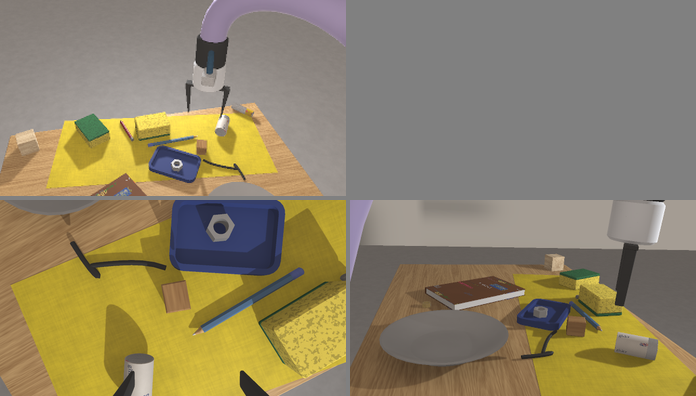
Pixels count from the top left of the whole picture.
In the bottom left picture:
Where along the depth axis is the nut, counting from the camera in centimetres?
21.5 centimetres from the camera.
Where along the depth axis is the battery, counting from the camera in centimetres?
20.5 centimetres from the camera.
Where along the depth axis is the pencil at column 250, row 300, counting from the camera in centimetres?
22.0 centimetres from the camera.
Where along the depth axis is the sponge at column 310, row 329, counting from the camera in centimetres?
18.8 centimetres from the camera.
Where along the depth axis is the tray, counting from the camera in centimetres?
22.3 centimetres from the camera.
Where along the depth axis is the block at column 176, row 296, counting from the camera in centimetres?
20.4 centimetres from the camera.
